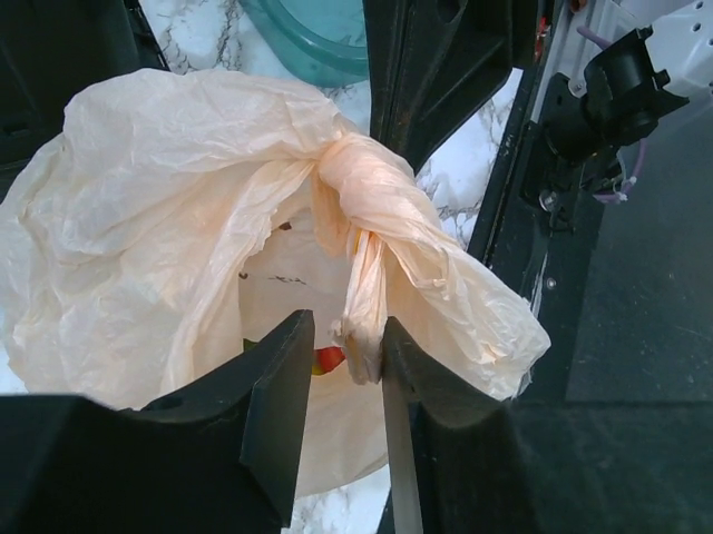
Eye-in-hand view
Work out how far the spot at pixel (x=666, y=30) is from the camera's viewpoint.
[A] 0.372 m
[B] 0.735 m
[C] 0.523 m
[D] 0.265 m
A
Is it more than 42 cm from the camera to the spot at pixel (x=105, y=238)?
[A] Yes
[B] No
B
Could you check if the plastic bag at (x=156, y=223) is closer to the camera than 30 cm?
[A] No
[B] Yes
B
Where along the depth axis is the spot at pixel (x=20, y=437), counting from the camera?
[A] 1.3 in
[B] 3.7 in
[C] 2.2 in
A
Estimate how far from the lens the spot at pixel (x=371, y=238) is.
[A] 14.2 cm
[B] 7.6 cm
A
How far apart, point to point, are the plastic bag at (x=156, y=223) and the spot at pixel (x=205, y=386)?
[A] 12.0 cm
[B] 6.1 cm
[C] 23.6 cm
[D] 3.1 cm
A
